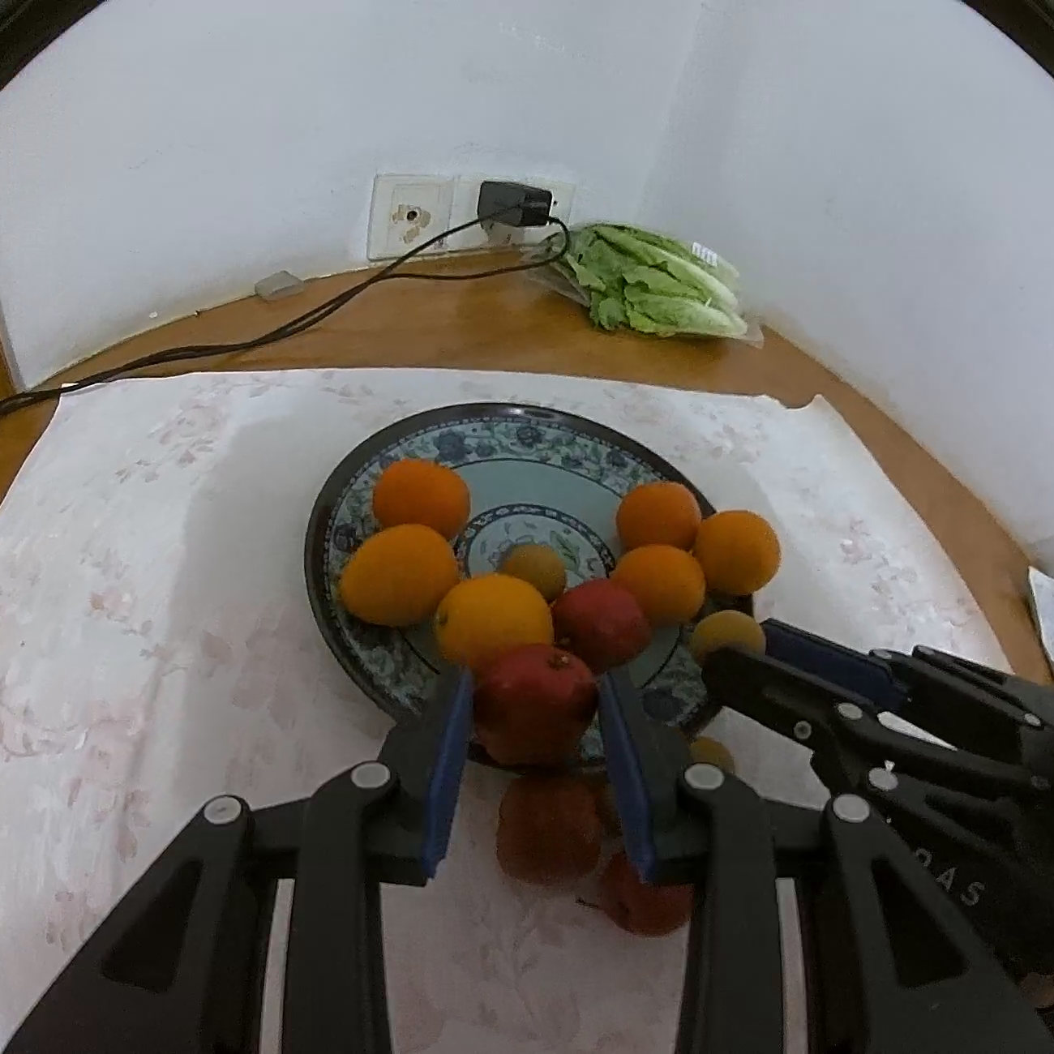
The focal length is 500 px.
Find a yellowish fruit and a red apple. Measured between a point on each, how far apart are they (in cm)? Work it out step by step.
Yellowish fruit: pixel (726, 637), depth ≈ 14.7 cm
Red apple: pixel (599, 624), depth ≈ 15.7 cm
Gap across the image ≈ 4.0 cm
Depth gap = 15.7 − 14.7 = 1.0 cm
Straight-line distance = √(gap across the image² + depth gap²) = √(4.0² + 1.0²) = 4.1 cm
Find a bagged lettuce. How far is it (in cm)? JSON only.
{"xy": [656, 280], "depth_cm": 39.1}
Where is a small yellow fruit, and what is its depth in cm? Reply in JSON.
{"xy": [537, 567], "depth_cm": 17.2}
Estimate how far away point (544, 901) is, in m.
0.123
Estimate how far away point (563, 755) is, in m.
0.126
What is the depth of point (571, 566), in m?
0.203
